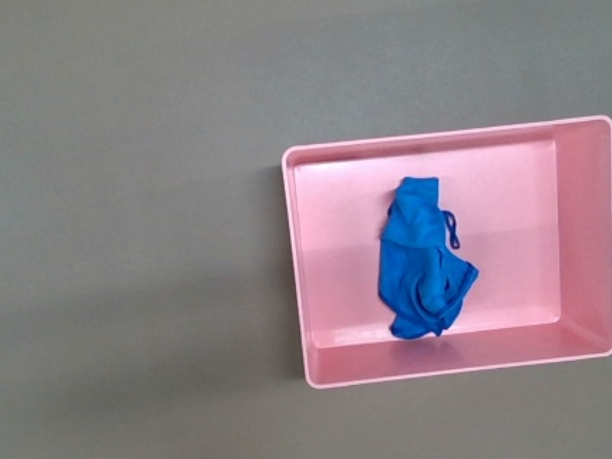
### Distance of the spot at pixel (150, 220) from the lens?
0.626 m

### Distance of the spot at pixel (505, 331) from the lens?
0.642 m

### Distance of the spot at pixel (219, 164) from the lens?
0.623 m

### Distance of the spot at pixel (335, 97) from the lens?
0.620 m

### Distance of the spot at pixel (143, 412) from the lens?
0.644 m

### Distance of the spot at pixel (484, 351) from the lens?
0.593 m

